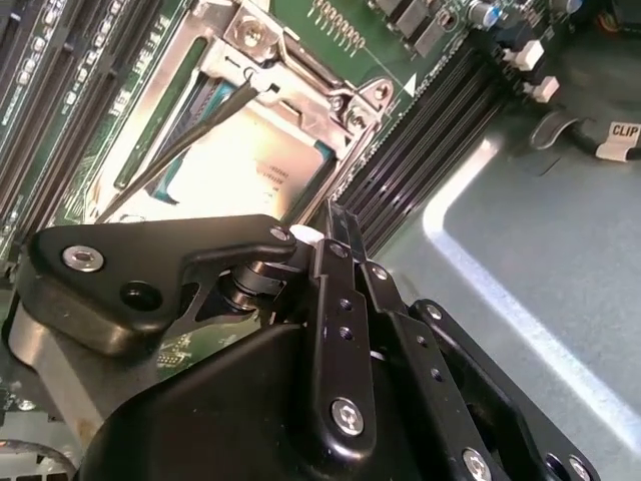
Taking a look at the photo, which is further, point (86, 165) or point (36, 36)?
point (86, 165)

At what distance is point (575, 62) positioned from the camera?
0.523 feet

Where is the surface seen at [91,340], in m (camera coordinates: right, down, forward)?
(-0.037, 0.016, 0.064)

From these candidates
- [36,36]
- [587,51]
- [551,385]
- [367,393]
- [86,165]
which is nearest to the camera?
[367,393]

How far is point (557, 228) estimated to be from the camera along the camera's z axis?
0.151m

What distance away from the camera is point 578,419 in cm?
12.7

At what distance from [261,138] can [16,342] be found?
83 millimetres

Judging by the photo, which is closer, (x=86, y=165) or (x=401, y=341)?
(x=401, y=341)

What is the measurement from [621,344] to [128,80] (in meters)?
0.169

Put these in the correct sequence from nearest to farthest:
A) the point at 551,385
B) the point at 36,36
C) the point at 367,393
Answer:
the point at 367,393, the point at 36,36, the point at 551,385

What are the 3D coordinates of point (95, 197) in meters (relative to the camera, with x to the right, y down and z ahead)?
(-0.069, -0.013, 0.121)

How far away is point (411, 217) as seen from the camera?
19.2 cm

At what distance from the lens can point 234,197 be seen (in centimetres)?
13.4

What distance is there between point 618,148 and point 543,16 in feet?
0.188

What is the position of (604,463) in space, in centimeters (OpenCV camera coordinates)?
(8.6, 6.8, 11.9)

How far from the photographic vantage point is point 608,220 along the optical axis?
140 millimetres

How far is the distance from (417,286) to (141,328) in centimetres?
13.9

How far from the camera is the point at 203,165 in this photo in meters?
0.123

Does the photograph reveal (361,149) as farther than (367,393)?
Yes

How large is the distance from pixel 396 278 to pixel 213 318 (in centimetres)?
11.1

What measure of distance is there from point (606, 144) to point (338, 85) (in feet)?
0.333

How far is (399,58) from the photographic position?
135mm

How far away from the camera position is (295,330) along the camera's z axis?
86 mm
